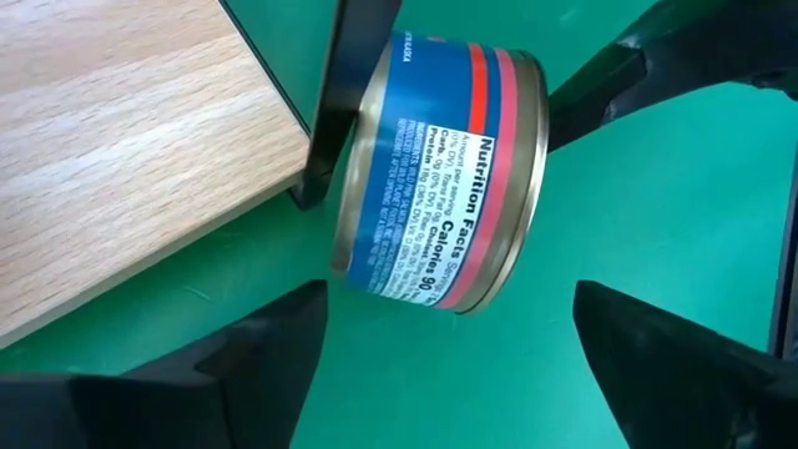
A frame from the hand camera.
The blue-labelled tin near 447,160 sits 3.8 centimetres from the gripper's fingertips.
